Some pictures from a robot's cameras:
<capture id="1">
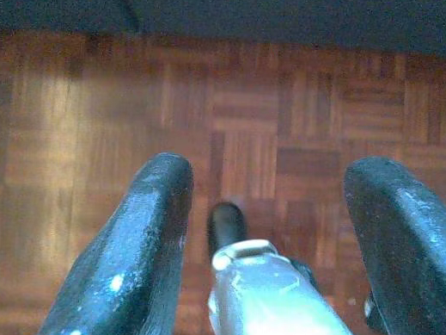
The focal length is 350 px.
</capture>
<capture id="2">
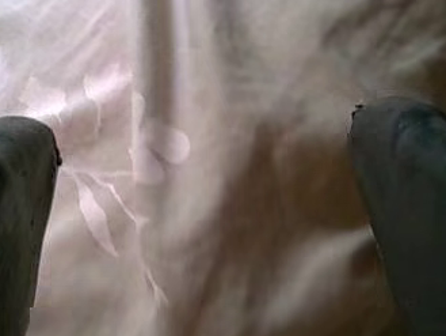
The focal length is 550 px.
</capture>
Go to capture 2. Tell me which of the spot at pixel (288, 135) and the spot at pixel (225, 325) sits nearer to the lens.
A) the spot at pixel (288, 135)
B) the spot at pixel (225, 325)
B
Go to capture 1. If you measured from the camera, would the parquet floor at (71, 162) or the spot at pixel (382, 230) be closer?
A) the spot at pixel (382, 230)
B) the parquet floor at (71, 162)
A
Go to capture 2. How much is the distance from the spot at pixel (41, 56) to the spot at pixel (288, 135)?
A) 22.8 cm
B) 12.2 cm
B
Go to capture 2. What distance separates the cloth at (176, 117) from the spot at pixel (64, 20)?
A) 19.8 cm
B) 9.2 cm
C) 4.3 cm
B
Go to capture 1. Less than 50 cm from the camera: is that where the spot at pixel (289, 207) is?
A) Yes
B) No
B
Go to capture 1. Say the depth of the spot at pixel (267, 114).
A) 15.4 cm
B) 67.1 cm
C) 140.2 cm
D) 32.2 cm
B
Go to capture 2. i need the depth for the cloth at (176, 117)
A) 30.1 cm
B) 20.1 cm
B
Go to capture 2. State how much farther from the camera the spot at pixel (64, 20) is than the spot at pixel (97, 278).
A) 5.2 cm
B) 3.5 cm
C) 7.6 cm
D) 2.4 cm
C
